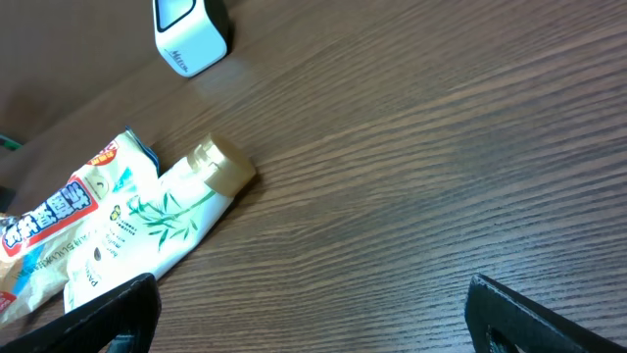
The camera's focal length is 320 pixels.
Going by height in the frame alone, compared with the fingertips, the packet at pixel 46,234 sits higher.
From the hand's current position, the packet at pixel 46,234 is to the left.
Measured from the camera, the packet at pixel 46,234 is 298 mm away.
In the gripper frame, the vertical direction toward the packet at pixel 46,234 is down.
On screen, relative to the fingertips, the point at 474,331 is lower.
